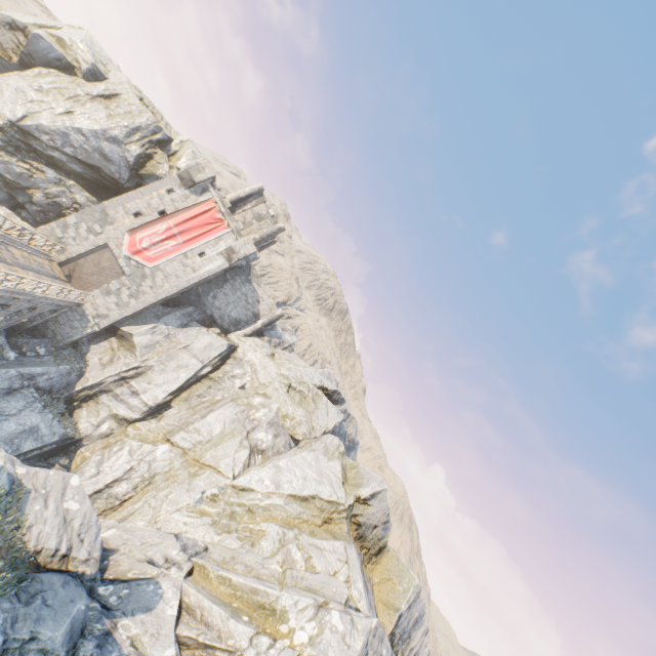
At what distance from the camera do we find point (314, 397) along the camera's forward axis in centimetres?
3262

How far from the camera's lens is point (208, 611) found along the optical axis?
11961mm

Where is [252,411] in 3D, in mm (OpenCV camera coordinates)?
(-5997, 6650, 26109)

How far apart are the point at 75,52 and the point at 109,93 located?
454 cm

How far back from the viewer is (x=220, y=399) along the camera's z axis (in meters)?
27.6

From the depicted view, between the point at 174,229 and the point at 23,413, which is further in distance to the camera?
the point at 174,229

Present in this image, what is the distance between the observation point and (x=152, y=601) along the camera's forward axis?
37.2ft

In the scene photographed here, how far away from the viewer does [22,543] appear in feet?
32.4

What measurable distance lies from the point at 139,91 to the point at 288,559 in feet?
139

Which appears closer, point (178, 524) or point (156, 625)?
point (156, 625)

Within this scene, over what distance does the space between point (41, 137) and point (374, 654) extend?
3925 centimetres

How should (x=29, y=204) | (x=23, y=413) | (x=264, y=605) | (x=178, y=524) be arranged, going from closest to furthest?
(x=264, y=605) → (x=178, y=524) → (x=23, y=413) → (x=29, y=204)

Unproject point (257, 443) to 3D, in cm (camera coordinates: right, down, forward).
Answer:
(-502, 824, 2344)

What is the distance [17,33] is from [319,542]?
4777 centimetres

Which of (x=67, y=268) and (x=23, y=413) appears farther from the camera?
(x=67, y=268)

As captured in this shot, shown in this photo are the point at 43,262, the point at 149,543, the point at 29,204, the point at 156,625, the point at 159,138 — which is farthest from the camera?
the point at 159,138

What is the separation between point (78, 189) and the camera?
1087 inches

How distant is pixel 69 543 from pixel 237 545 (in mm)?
8636

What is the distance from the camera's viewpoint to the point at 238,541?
17672mm

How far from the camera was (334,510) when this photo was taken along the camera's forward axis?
69.6 feet

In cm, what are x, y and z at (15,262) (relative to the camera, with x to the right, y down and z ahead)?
(-1879, -392, 1975)

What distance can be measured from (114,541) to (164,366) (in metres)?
15.4

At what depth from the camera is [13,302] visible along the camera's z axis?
1959 cm
